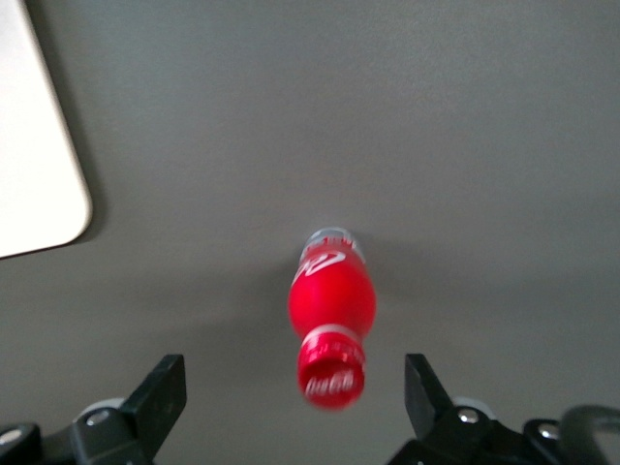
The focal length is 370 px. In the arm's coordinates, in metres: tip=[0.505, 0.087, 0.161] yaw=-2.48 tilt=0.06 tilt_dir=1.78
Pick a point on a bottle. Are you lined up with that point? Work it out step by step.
Bottle: pixel (331, 305)
Going straight down, the gripper lands at: (290, 361)
Gap right in the picture ≈ 0.017 m
Gap up in the picture ≈ 0.014 m
Picture right, in the arm's axes = (cos(yaw), sin(yaw)) = (cos(-2.48), sin(-2.48)) = (-0.789, -0.614)
Picture up, in the arm's axes = (-sin(yaw), cos(yaw)) = (0.614, -0.789)
Move = gap right × picture right + gap up × picture up = 0.017 × (-0.789, -0.614) + 0.014 × (0.614, -0.789) = (-0.005, -0.021) m
Goal = tip + move = (0.505, 0.087) + (-0.005, -0.021) = (0.500, 0.066) m
Distance to move = √((-0.005)² + (-0.021)²) = 0.022 m
Lined up (within 0.02 m)? 0.022 ≥ 0.02, so no
